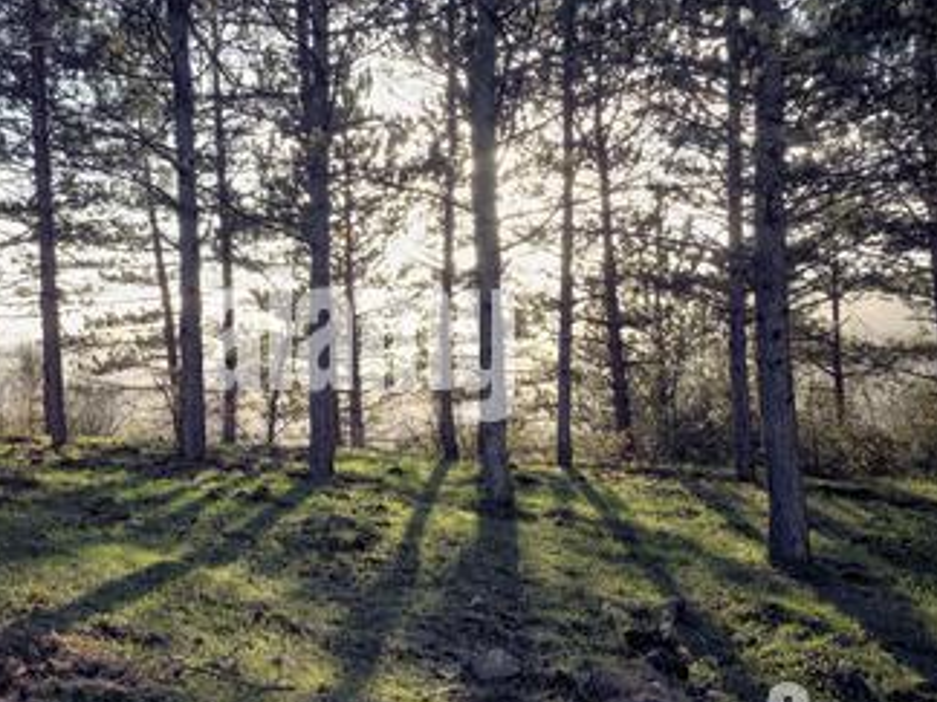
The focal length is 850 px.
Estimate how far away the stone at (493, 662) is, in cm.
636.3
